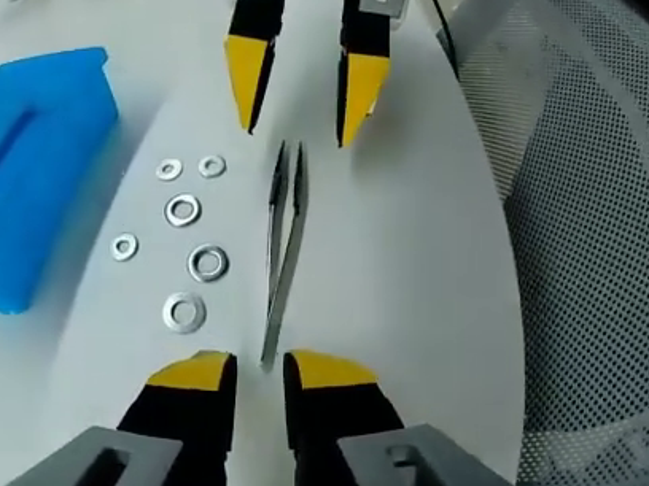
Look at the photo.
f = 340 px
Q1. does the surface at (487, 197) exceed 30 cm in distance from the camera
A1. nope

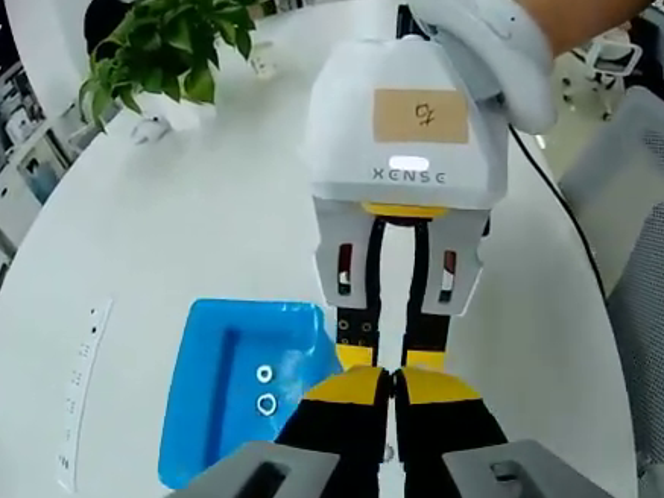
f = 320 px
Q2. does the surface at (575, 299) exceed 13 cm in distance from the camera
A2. yep

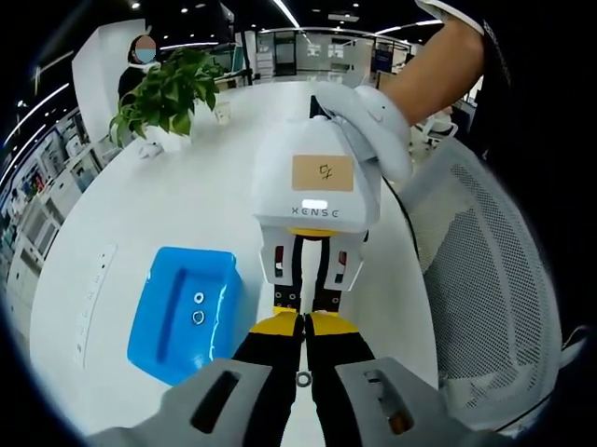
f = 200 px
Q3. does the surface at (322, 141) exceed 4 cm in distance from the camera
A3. yep

